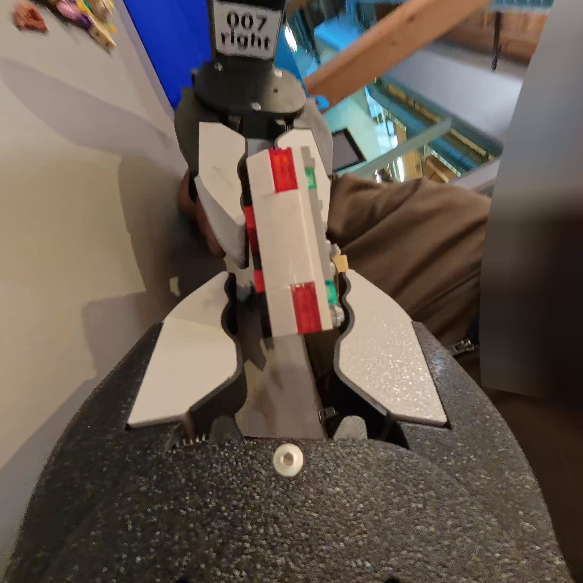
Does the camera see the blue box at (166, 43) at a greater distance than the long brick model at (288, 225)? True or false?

true

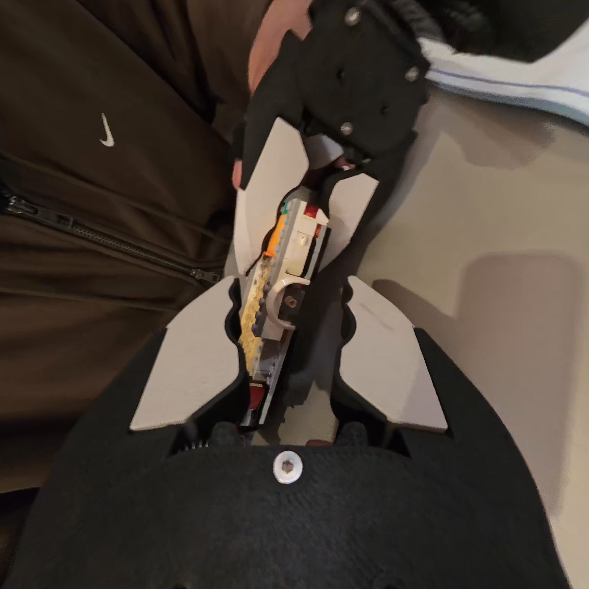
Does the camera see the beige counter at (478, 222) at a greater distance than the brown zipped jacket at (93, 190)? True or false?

false

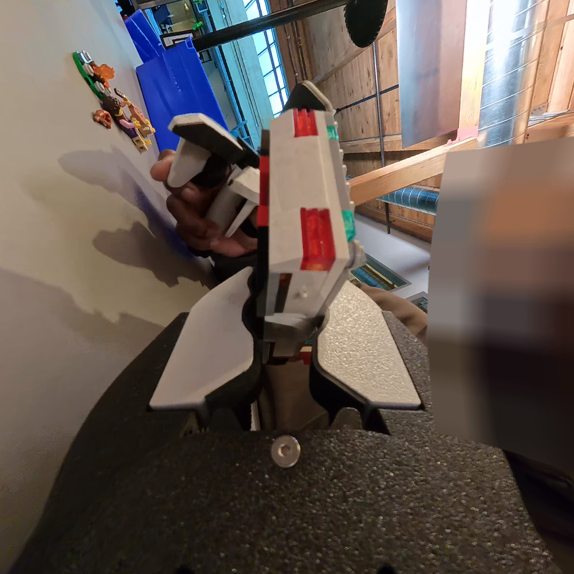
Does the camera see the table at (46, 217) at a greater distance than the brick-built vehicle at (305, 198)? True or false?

true

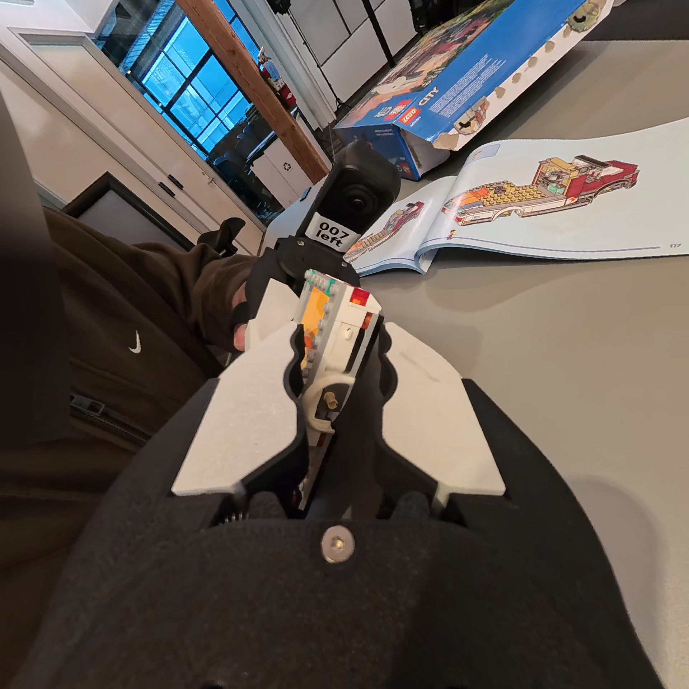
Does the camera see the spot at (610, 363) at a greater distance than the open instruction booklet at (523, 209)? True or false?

false

